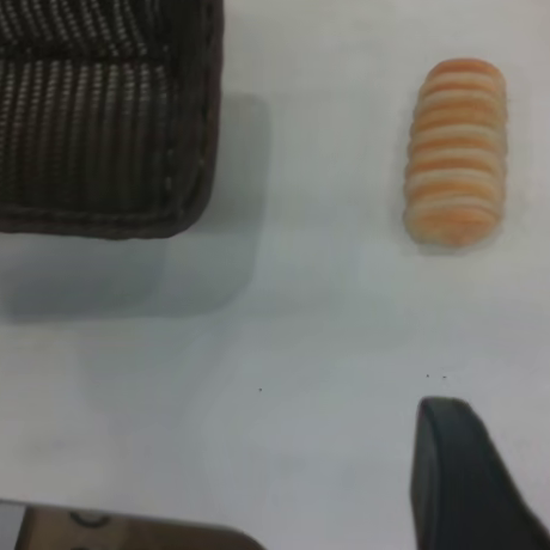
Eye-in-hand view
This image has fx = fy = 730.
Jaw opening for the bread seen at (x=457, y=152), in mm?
My estimate is 65 mm.
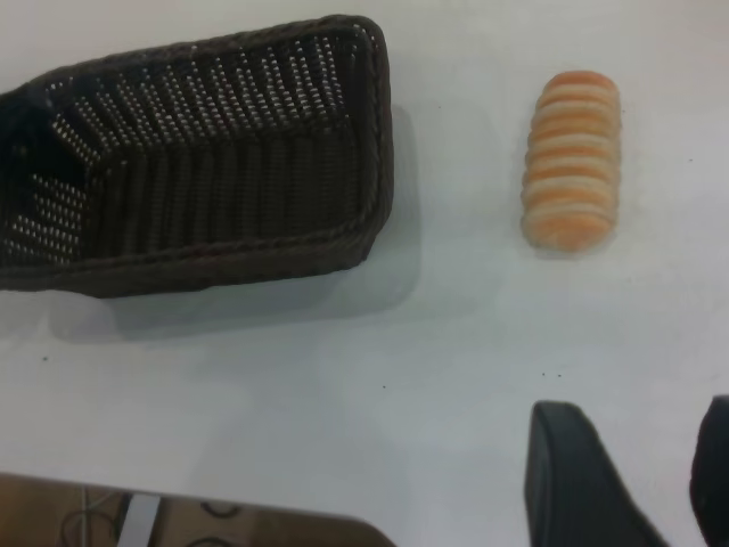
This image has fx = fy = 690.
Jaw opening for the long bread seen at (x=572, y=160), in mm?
My estimate is 63 mm.
